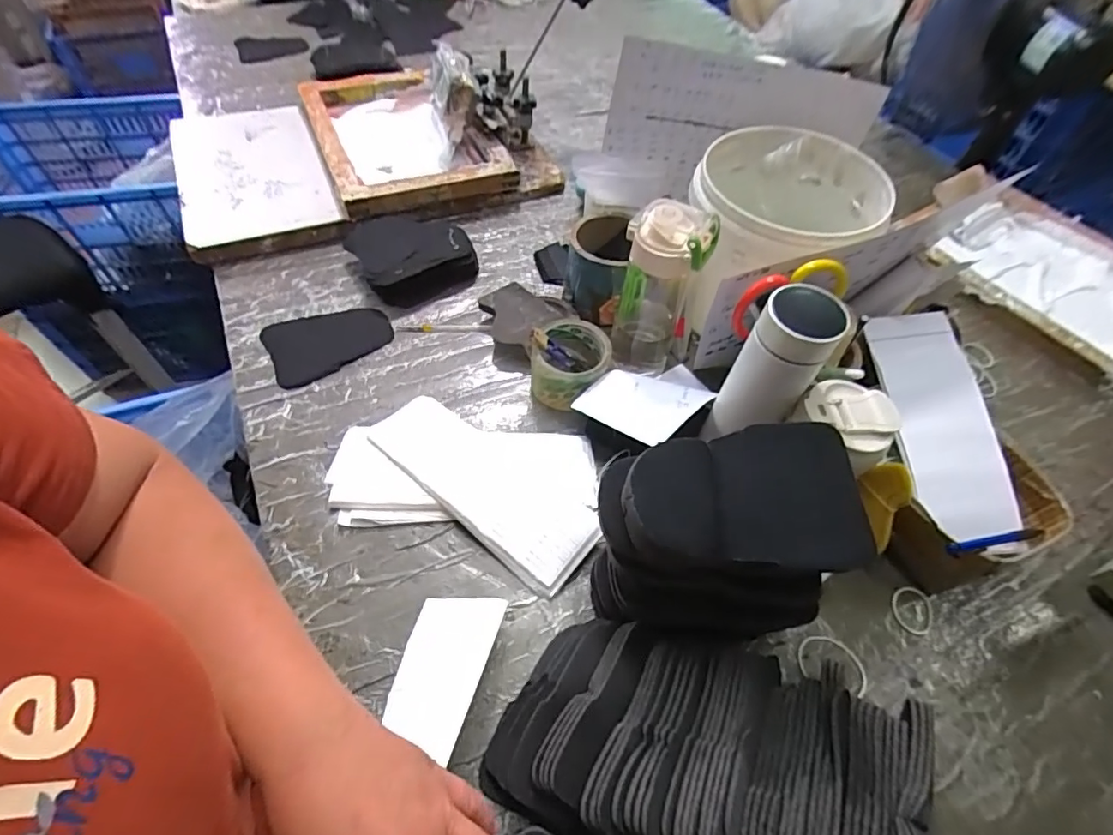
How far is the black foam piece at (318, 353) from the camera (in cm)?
66.4
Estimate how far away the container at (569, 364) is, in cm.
62.9
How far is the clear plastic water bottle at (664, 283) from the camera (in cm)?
59.7
